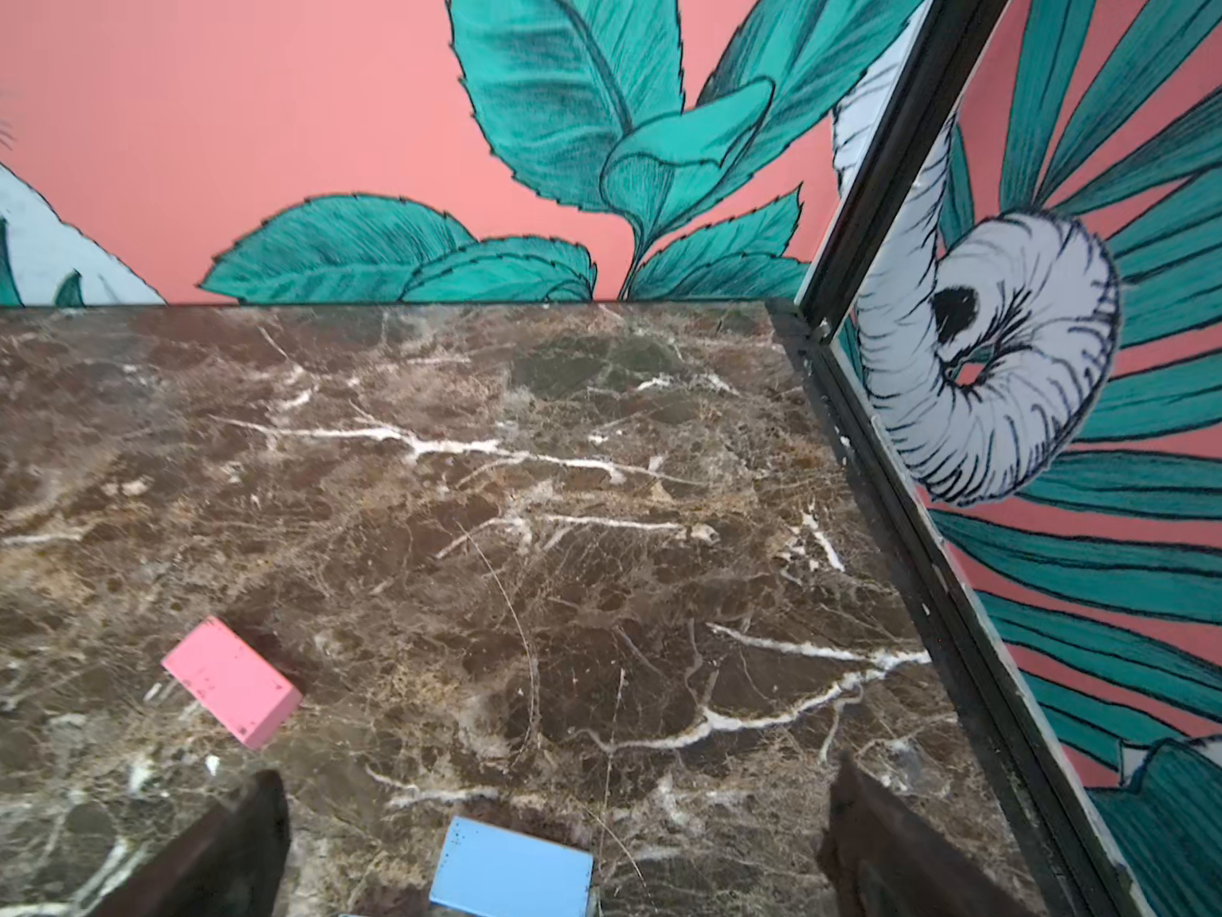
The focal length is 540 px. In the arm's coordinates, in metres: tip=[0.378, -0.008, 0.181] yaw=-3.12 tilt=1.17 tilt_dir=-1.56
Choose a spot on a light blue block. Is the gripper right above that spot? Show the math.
Light blue block: at (510, 879)
Spot straight below the gripper: (547, 894)
Offset right in the image ≈ -0.014 m
Offset up in the image ≈ 0.004 m
Image right, in the arm's axes = (cos(yaw), sin(yaw)) = (cos(-3.12), sin(-3.12)) = (-1.000, -0.022)
Image up, in the arm's axes = (-sin(yaw), cos(yaw)) = (0.022, -1.000)
Move = offset right × image right + offset up × image up = -0.014 × (-1.000, -0.022) + 0.004 × (0.022, -1.000) = (0.014, -0.004) m
New position = tip + move = (0.378, -0.008) + (0.014, -0.004) = (0.392, -0.012) m
Distance to move = √(0.014² + (-0.004)²) = 0.015 m
Lined up (within 0.02 m)? 0.015 < 0.02, so yes
